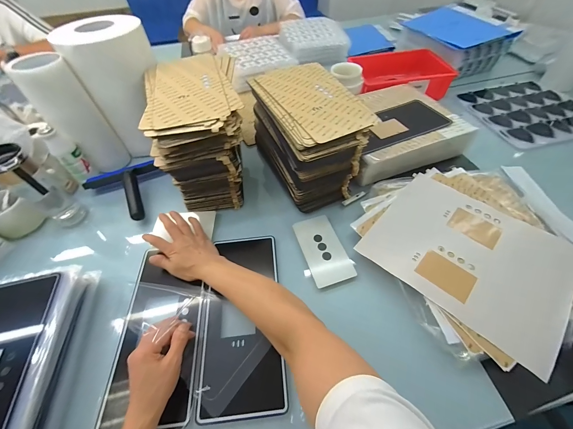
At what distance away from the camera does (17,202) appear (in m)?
0.510

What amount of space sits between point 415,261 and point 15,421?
59.3 centimetres

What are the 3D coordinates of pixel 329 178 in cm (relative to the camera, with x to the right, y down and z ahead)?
(9.1, -7.6, 51.4)

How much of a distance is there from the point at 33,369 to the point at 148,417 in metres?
0.174

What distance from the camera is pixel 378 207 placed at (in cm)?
51.0

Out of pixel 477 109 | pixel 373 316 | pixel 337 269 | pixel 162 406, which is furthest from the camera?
pixel 477 109

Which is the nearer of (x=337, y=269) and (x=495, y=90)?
(x=337, y=269)

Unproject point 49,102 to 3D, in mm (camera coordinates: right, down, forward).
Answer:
(-502, -237, 514)

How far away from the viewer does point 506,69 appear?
2.991 ft

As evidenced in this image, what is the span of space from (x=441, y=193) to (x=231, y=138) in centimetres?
45.2

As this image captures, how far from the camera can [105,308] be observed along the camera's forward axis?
1.420 feet

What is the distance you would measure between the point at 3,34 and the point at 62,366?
5.121ft

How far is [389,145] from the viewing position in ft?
1.816

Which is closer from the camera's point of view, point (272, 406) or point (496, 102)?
point (272, 406)

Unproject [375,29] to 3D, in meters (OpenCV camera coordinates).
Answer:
(0.432, -0.894, 1.170)

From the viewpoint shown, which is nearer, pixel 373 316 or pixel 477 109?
pixel 373 316

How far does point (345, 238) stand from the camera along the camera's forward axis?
19.05 inches

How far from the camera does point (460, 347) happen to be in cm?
35.2

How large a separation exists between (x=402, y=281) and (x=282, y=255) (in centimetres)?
22.0

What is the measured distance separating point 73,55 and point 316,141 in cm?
51.7

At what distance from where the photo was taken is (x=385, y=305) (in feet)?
1.327

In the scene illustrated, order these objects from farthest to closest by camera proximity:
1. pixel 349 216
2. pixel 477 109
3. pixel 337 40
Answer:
pixel 337 40 > pixel 477 109 > pixel 349 216

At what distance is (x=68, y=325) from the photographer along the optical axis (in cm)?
38.4
